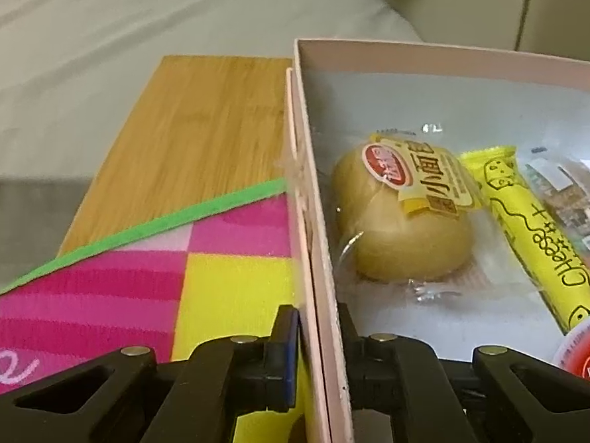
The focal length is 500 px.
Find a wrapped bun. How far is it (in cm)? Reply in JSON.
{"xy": [400, 223], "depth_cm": 18.1}
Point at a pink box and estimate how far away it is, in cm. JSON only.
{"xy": [473, 57], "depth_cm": 22.5}
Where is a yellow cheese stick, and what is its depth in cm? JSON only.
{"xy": [539, 236], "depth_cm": 20.1}
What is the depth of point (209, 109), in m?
0.311
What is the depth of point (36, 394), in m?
0.070
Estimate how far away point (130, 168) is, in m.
0.261
